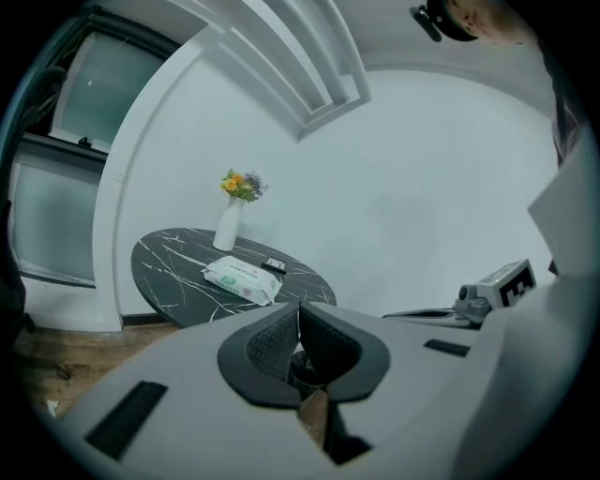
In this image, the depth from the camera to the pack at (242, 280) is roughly 32.2 centimeters.
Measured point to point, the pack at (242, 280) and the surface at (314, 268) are 57.3 centimeters apart.
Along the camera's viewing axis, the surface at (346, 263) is 73.9 centimeters out.
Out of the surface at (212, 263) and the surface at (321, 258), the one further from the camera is the surface at (321, 258).
